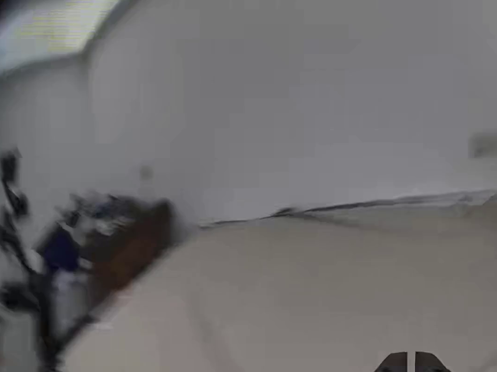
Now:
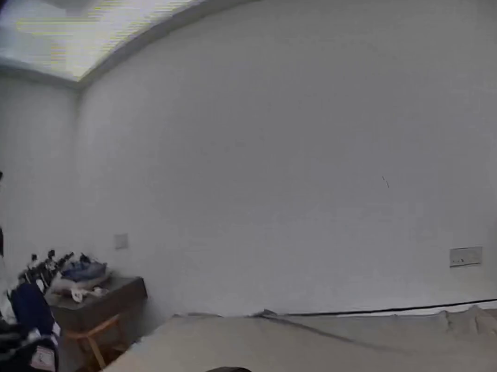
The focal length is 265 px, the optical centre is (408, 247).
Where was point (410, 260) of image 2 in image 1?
[428, 148]
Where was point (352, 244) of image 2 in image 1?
[367, 134]
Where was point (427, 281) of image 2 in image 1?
[446, 170]
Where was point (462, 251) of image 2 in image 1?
[483, 138]
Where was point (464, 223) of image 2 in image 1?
[484, 110]
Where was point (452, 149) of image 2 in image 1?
[467, 35]
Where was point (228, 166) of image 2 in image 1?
[240, 76]
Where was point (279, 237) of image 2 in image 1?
[294, 135]
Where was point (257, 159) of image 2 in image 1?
[268, 65]
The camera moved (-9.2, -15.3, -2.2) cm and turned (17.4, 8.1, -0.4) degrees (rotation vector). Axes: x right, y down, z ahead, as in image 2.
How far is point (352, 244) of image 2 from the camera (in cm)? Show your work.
Same point in image 1: (367, 134)
Lens distortion: too large to triangulate
Depth by eye ≈ 125.8 cm
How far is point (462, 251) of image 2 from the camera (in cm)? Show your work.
Same point in image 1: (483, 138)
Lens distortion: too large to triangulate
Depth by eye ≈ 133.1 cm
